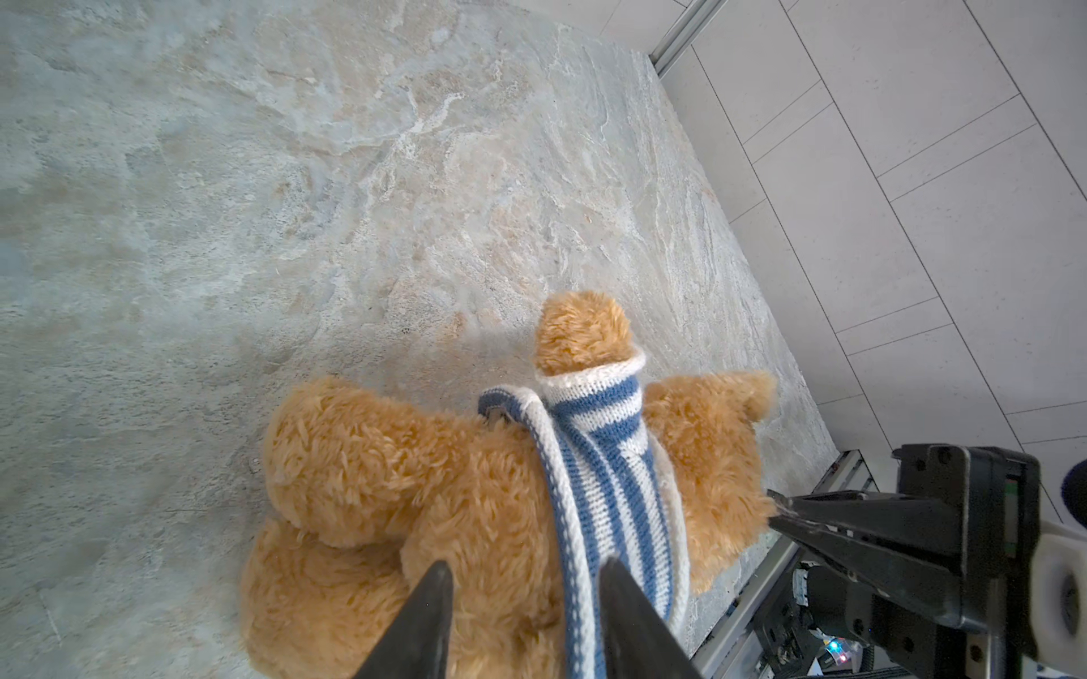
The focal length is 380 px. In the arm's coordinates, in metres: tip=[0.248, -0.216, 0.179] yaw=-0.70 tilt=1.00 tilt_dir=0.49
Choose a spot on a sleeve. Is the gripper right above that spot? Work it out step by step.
Sleeve: at (593, 400)
Where the gripper would land: (377, 563)
Offset right in the image ≈ 0.044 m
Offset up in the image ≈ 0.057 m
Image right, in the arm's axes = (cos(yaw), sin(yaw)) = (cos(-0.70), sin(-0.70)) = (0.765, -0.644)
Image up, in the arm's axes = (-sin(yaw), cos(yaw)) = (0.644, 0.765)
Move = offset right × image right + offset up × image up = 0.044 × (0.765, -0.644) + 0.057 × (0.644, 0.765) = (0.070, 0.015) m
Target = tip + move = (0.248, -0.216) + (0.070, 0.015) = (0.318, -0.201) m
Length of the move = √(0.070² + 0.015²) = 0.072 m
Lined up (within 0.02 m)? 0.072 ≥ 0.02, so no
